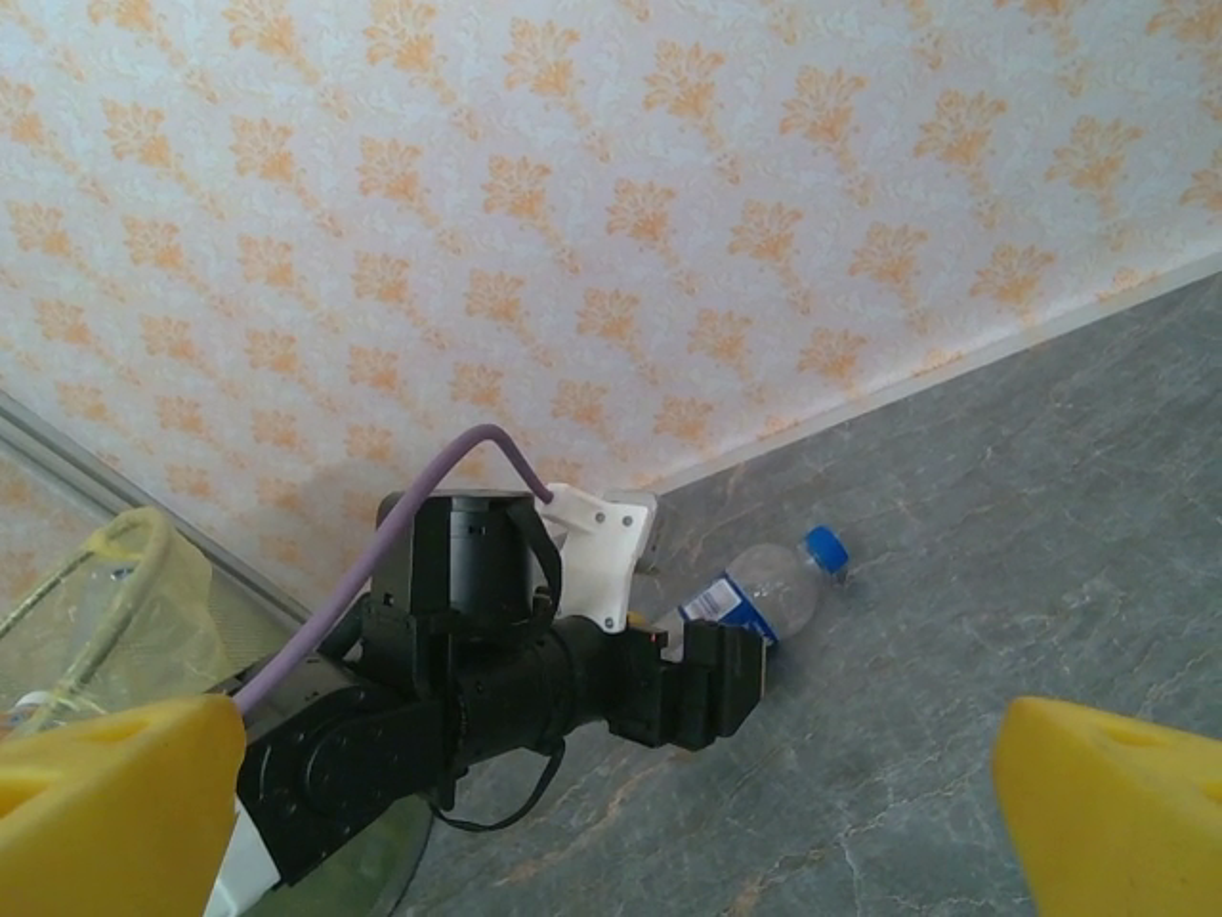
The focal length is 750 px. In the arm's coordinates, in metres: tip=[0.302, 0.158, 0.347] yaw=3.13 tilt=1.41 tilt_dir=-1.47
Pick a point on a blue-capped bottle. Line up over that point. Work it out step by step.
Blue-capped bottle: at (770, 591)
Spot straight below the gripper: below the image
Error right in the image ≈ -0.076 m
Error up in the image ≈ 0.274 m
Image right, in the arm's axes = (cos(yaw), sin(yaw)) = (cos(3.13), sin(3.13)) = (-1.000, 0.012)
Image up, in the arm's axes = (-sin(yaw), cos(yaw)) = (-0.012, -1.000)
Move = error right * image right + error up * image up = -0.076 * (-1.000, 0.012) + 0.274 * (-0.012, -1.000) = (0.073, -0.275) m
New position = tip + move = (0.302, 0.158) + (0.073, -0.275) = (0.375, -0.117) m
Distance to move = sqrt(0.073^2 + (-0.275)^2) = 0.285 m
Lined up to begin with (within 0.02 m)? 0.285 >= 0.02, so no
